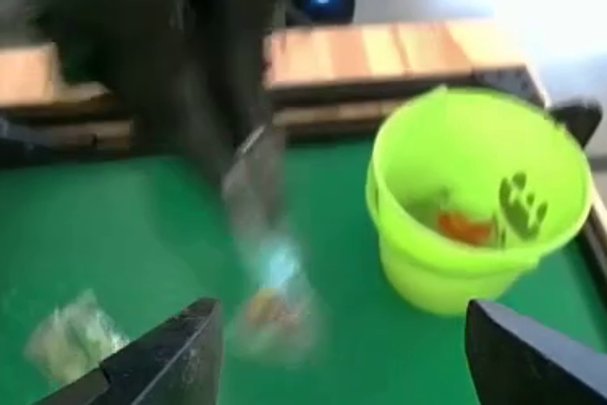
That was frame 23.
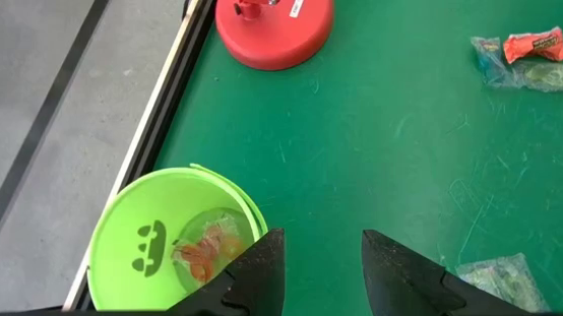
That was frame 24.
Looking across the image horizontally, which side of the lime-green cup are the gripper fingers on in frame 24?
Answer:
right
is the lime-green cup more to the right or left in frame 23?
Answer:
right
